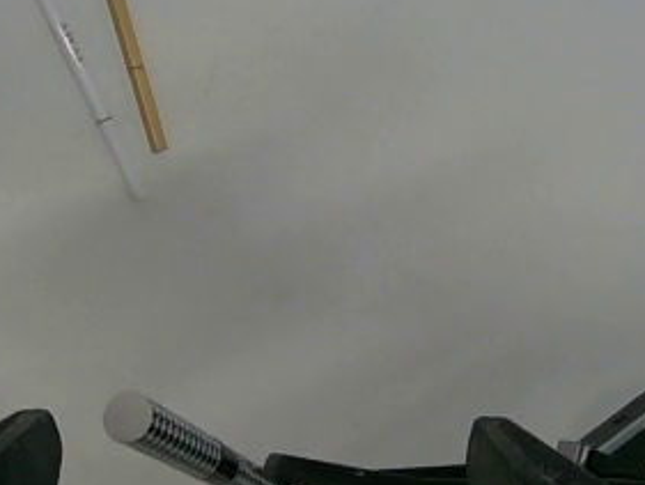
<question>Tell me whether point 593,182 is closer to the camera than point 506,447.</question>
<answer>No.</answer>
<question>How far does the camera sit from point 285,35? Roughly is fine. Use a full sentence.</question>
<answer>Measured from the camera, point 285,35 is 0.48 metres away.</answer>
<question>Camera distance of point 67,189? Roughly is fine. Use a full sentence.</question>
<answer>From the viewpoint of this photo, point 67,189 is 0.41 metres away.</answer>
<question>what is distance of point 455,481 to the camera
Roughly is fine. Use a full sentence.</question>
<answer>The estimated depth of point 455,481 from the camera is 0.22 metres.</answer>
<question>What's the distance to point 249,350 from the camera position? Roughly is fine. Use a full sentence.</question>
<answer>Point 249,350 appears at a camera distance of 0.45 metres.</answer>
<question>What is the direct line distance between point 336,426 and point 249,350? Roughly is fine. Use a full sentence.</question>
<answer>The 3D distance between point 336,426 and point 249,350 comes to 0.07 metres.</answer>
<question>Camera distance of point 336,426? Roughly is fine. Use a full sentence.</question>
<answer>In this image, the depth of point 336,426 is roughly 0.48 metres.</answer>
